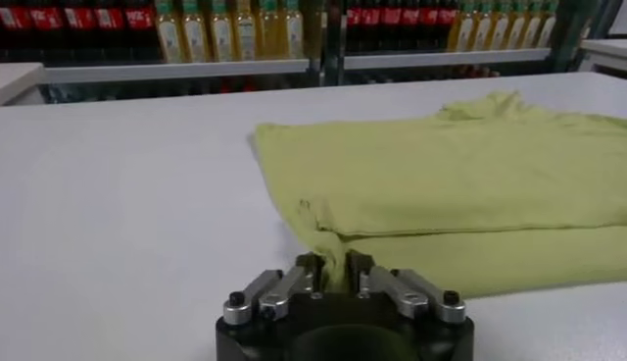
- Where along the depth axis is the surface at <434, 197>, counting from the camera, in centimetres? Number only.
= 30.3
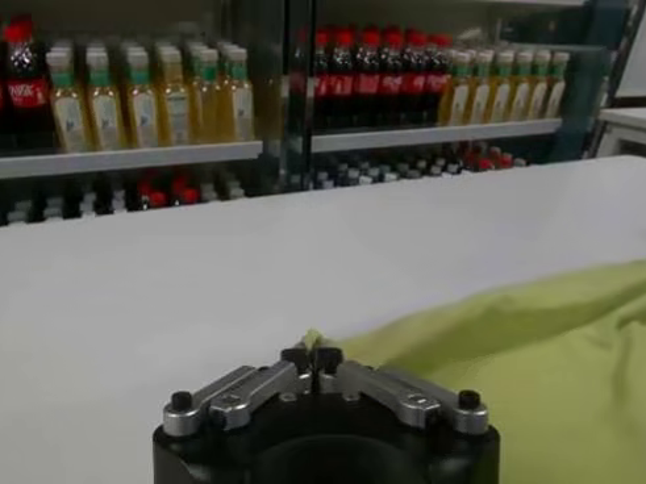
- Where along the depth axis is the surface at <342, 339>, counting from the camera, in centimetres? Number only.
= 30.4
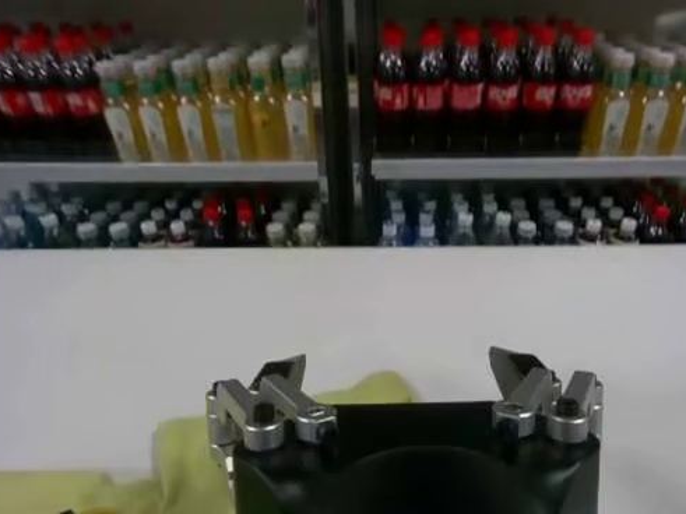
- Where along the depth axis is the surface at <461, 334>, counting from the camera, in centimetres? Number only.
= 34.1
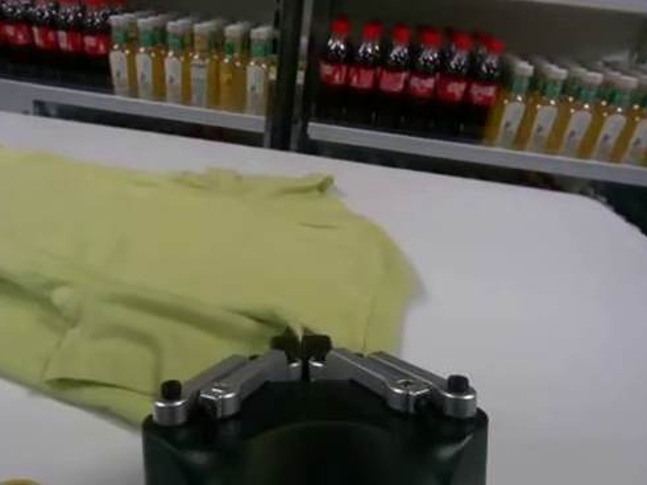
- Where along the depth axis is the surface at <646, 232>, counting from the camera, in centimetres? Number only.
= 118.7
